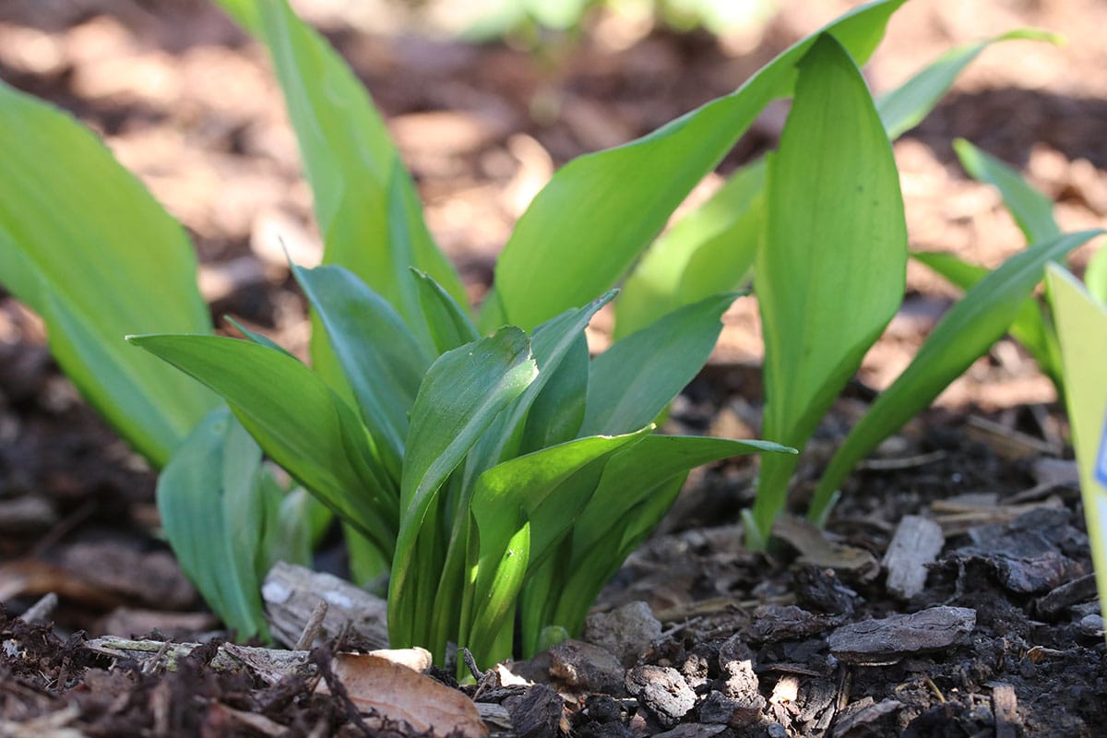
So how long's the piece of bark near (901,636) (cm)? Reply in plain English.
Best guess, 4.3 cm.
So how long's the shaded leaf near (442,449) (cm)? Reply in plain English.
Best guess, 9.0 cm.
So how long's the sunlit leaf near (821,256) (cm)? Reply in plain English.
Best guess, 16.1 cm.
Need depth of the sunlit leaf near (821,256) from the camera. Give it in cm. Reply in plain English.
The sunlit leaf near (821,256) sits about 49.9 cm away.
What width must the gripper clear to close on the sunlit leaf near (821,256) (cm)? Reply in plain English.
Looks like 4.7 cm.
